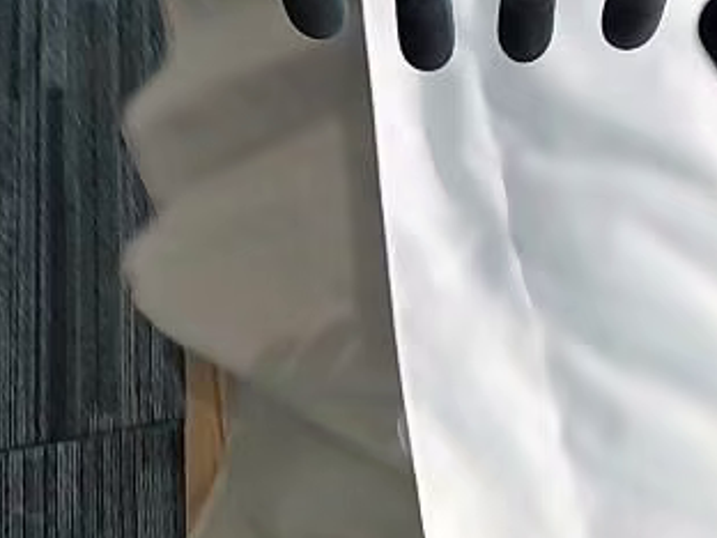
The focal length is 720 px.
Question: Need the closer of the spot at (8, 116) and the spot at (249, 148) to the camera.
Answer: spot at (249, 148)

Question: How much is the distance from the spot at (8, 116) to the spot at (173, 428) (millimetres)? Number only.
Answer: 317

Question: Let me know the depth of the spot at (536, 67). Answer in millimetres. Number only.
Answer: 235

